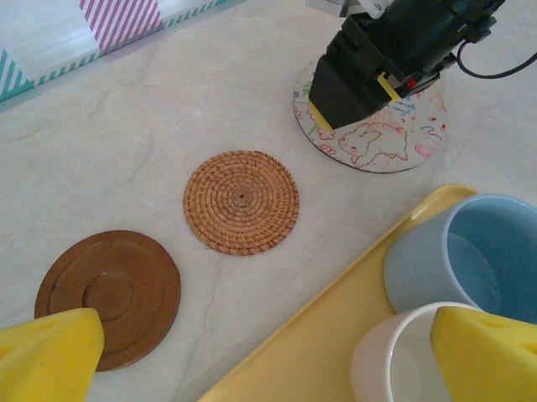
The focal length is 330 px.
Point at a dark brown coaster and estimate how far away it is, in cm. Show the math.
Position in the image: (107, 297)
Endpoints: (65, 252), (163, 338)
Span in pixels = sqrt((163 - 65)**2 + (338 - 252)**2) = 130 px
Real span ~ 10.9 cm
Distance from the camera = focal length * real span / span in pixels = 330 * 10.9 / 130 = 27.7 cm
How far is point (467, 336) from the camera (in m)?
0.08
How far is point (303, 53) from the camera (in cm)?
40.1
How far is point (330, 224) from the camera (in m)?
0.30
